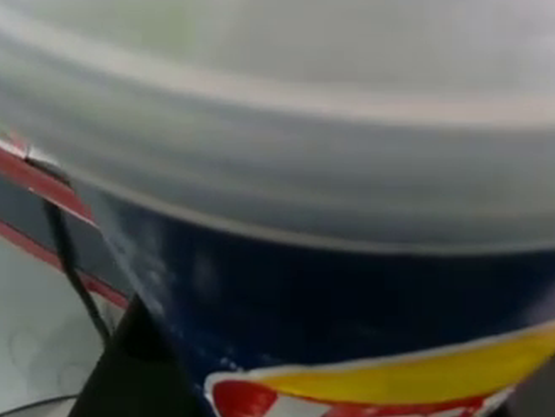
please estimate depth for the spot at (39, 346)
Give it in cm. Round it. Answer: about 116 centimetres
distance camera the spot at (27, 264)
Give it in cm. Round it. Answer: about 122 centimetres
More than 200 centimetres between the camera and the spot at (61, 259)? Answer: no
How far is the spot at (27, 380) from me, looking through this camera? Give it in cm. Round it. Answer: about 114 centimetres
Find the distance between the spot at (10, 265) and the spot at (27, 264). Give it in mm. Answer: about 40 millimetres
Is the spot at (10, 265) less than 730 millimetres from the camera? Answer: no
